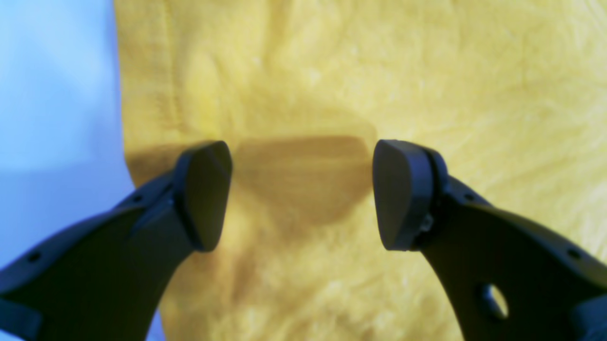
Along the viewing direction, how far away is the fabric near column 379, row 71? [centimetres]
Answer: ~12.4 centimetres
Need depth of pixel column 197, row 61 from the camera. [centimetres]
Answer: ~11.9 centimetres
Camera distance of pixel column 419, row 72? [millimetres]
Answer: ~125 millimetres
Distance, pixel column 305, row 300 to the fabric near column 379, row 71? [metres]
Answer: ~0.122 metres
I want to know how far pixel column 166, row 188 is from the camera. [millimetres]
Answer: ~80 millimetres
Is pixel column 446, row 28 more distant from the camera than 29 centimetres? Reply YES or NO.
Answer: NO
